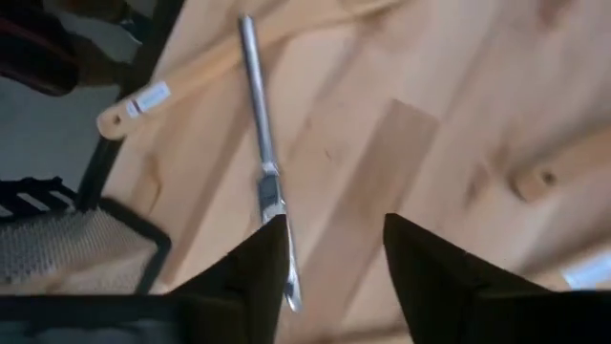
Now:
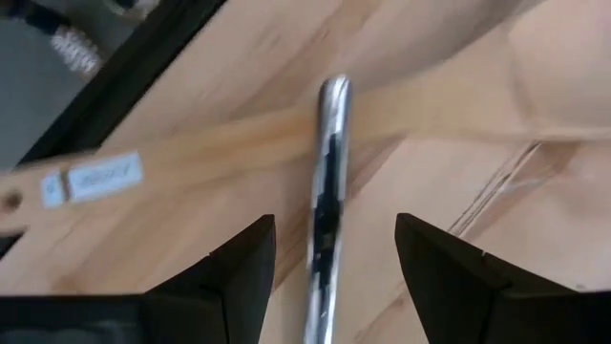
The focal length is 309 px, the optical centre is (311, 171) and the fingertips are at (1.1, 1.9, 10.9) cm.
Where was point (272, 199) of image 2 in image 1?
[232, 90]
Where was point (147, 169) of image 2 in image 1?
[171, 87]
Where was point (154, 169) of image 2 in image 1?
[174, 86]
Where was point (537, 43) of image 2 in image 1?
out of view
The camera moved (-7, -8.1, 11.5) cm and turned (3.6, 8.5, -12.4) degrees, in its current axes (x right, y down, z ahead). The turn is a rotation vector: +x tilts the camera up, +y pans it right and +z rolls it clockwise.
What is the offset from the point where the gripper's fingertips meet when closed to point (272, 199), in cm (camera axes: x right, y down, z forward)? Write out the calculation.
Match in image 1: (232, 90)
Lens distortion: small
Corrected for the turn = (232, 90) rotated by (-3.6, -8.5, 12.4) degrees = (201, 87)
Parallax in y = 87 - 199 = -112 px
Pixels from centre = 87 - 171 = -84 px
Depth = (focal length · move down - pixels from centre · move ahead) / parallax = (309 · (-8.1) - (-84) · 11.5) / (-112) = (-2502.9 - (-966)) / (-112) = -1536.9 / (-112) = 13.7 cm
Right of the camera = (x - centre x) · depth / focal length = (272 - 311) · 13.7 / 309 = -1.7 cm
Down from the camera = (y - centre y) · depth / focal length = (199 - 171) · 13.7 / 309 = 1.2 cm
From the fingertips = (right, down, depth) - fingertips = (-1.7, 1.2, 13.7) - (1.1, 1.9, 10.9) = (-2.8, -0.7, 2.8) cm
Between the fingers? no
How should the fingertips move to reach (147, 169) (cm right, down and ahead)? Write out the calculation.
Match in image 1: (171, 87)
Lens distortion: small
Corrected for the turn = (171, 87) rotated by (-3.6, -8.5, 12.4) degrees = (136, 67)
Parallax in y = 67 - 169 = -102 px
Pixels from centre = 67 - 171 = -104 px
Depth = (focal length · move down - pixels from centre · move ahead) / parallax = (309 · (-8.1) - (-104) · 11.5) / (-102) = (-2502.9 - (-1196)) / (-102) = -1306.9 / (-102) = 12.8 cm
Right of the camera = (x - centre x) · depth / focal length = (147 - 311) · 12.8 / 309 = -6.8 cm
Down from the camera = (y - centre y) · depth / focal length = (169 - 171) · 12.8 / 309 = -0.1 cm
From the fingertips = (right, down, depth) - fingertips = (-6.8, -0.1, 12.8) - (1.1, 1.9, 10.9) = (-7.9, -2.0, 1.9) cm
Between the fingers? no
